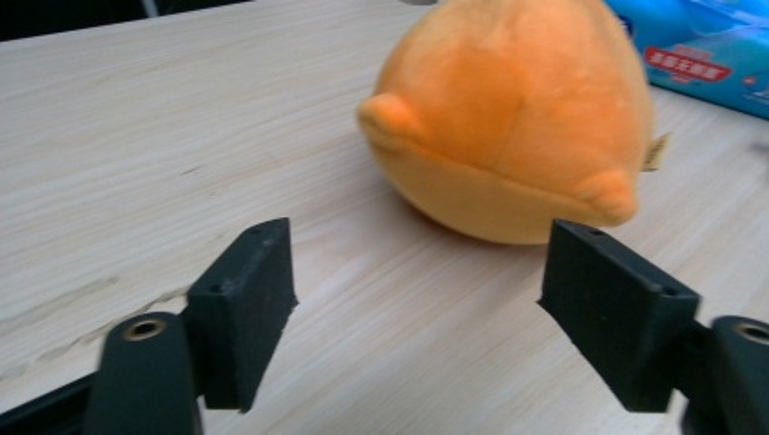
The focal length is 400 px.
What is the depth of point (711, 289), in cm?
19.0
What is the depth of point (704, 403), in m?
0.061
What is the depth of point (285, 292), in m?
0.094
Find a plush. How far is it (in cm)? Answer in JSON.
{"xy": [505, 113], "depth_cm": 13.9}
